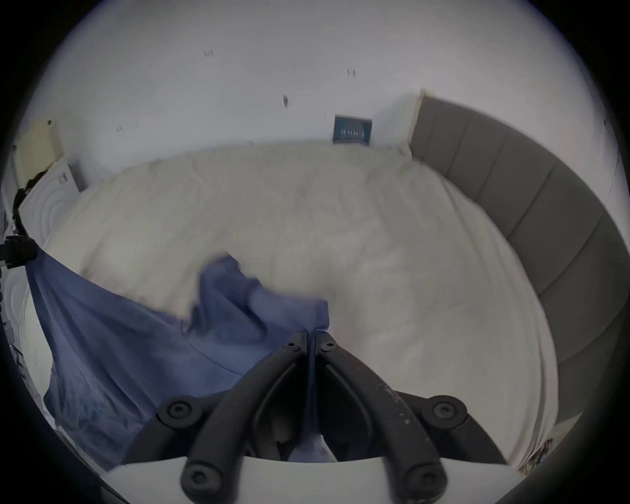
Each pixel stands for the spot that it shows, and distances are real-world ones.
The spot at 446,118 and the spot at 306,94 are 562 mm apart.
The depth of the spot at 306,94 is 603 mm.
From the spot at 365,120 to the spot at 274,247 it is 783 mm.
Between the spot at 274,247 and the spot at 365,120, the one closer to the camera is the spot at 274,247.
